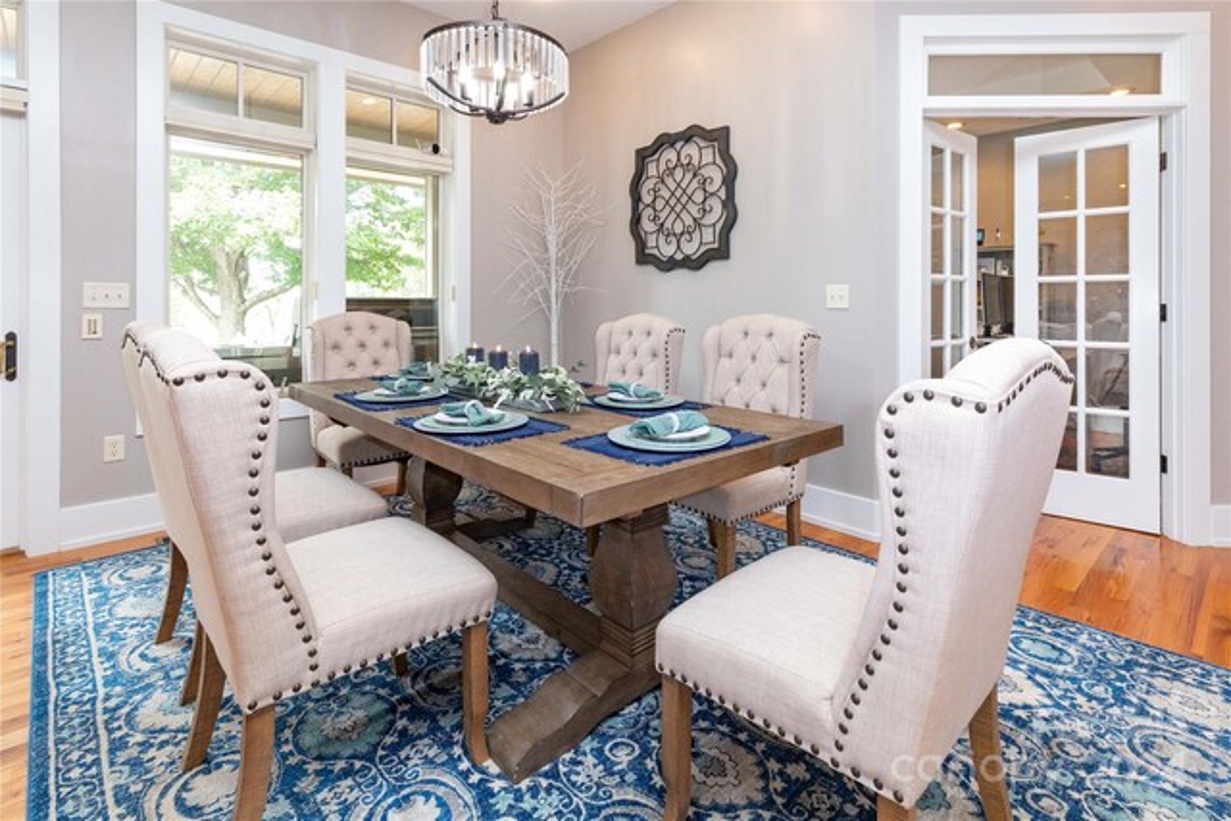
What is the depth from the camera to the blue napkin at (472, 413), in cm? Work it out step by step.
Opposite edges: (440, 413), (504, 413)
Physical size across the view ~ 17.8 cm
Size in the image = 504 - 440 = 64 px
Focal length ~ 650 px
Depth = focal length * physical size / size in the image = 650 * 17.8 / 64 = 180.8 cm
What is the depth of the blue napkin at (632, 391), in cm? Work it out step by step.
Opposite edges: (607, 389), (662, 394)
Physical size across the view ~ 19.2 cm
Size in the image = sqrt((662 - 607)**2 + (394 - 389)**2) = 55 px
Depth = focal length * physical size / size in the image = 650 * 19.2 / 55 = 226.9 cm
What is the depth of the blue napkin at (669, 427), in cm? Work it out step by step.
Opposite edges: (630, 428), (709, 422)
Physical size across the view ~ 19.6 cm
Size in the image = sqrt((709 - 630)**2 + (428 - 422)**2) = 79 px
Depth = focal length * physical size / size in the image = 650 * 19.6 / 79 = 161.3 cm
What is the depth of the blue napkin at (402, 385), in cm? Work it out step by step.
Opposite edges: (380, 384), (426, 388)
Physical size across the view ~ 16.7 cm
Size in the image = sqrt((426 - 380)**2 + (388 - 384)**2) = 46 px
Depth = focal length * physical size / size in the image = 650 * 16.7 / 46 = 236.0 cm
